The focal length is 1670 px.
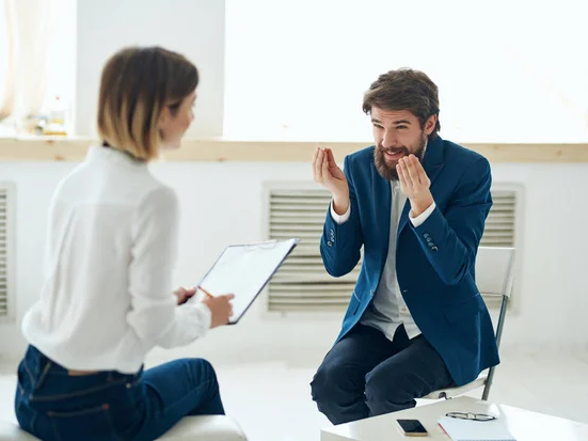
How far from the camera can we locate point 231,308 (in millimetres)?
3134

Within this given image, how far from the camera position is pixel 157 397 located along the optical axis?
3.01 meters

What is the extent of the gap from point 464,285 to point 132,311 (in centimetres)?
157

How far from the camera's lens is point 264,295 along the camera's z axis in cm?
678

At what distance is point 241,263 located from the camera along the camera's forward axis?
10.9 feet

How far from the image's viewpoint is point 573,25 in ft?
24.4

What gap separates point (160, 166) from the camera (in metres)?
6.55

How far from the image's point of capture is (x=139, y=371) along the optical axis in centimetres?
291

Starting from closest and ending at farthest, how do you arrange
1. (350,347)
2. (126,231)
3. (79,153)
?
(126,231)
(350,347)
(79,153)

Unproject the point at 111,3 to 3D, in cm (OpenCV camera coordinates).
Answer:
(-70, -84, 644)

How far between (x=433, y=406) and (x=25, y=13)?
3.30 metres

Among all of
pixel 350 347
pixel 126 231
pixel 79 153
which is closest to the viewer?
pixel 126 231

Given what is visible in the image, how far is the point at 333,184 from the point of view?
4.24m

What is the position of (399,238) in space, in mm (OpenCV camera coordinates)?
(266, 46, 4202)

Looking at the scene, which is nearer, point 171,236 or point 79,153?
point 171,236

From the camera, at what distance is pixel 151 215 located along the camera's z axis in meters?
2.73

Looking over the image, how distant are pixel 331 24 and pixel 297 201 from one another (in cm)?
82

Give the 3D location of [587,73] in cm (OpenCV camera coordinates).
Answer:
(131, -66, 746)

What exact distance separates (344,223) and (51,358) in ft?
5.25

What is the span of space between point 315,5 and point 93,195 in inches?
173

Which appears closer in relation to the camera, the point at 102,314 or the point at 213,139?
the point at 102,314

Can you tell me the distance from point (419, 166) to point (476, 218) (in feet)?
1.16

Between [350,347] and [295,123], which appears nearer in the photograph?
[350,347]
